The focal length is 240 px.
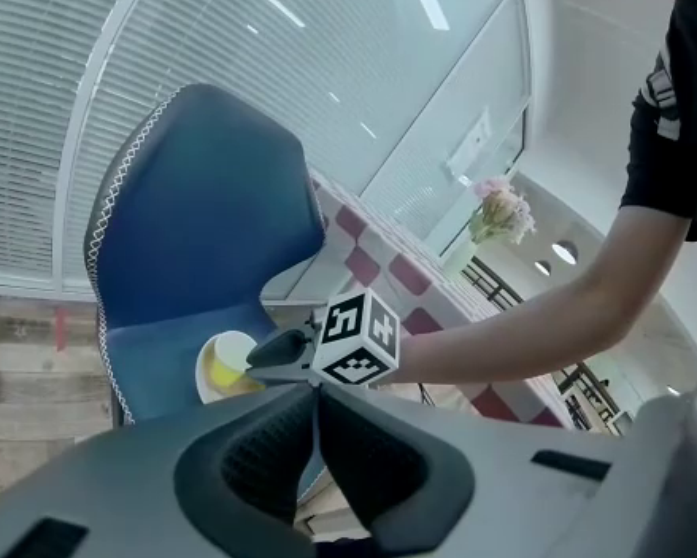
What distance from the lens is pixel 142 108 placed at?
387 millimetres

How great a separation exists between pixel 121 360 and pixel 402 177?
1.378 meters

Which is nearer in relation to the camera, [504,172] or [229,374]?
[229,374]

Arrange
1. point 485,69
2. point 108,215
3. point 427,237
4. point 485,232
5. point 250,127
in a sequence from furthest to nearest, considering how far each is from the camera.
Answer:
point 427,237 > point 485,69 > point 485,232 > point 250,127 > point 108,215

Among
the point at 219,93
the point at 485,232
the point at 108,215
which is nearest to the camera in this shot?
the point at 108,215

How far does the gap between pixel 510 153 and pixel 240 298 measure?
9.860ft

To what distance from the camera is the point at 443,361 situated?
0.900ft

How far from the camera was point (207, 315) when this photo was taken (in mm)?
444

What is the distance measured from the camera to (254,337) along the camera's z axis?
499mm

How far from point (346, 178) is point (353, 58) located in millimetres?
494

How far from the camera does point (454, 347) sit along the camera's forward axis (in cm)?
27.2

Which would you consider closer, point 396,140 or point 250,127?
point 250,127

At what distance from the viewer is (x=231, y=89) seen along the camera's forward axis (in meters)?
0.501

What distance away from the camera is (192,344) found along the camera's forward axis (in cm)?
37.7

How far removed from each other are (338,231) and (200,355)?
38.1 cm

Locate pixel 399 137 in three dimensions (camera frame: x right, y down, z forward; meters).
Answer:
(0.257, -0.675, 1.041)

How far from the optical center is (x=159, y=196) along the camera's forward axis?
0.221 m

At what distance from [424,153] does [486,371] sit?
1299 millimetres

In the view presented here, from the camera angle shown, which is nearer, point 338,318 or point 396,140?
point 338,318

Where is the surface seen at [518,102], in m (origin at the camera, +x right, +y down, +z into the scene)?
(1.473, -1.441, 1.523)

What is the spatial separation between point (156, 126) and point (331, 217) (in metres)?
0.410

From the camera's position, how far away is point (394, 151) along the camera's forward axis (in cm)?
108.4

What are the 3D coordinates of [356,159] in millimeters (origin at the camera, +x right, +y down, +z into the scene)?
(43, -525, 985)
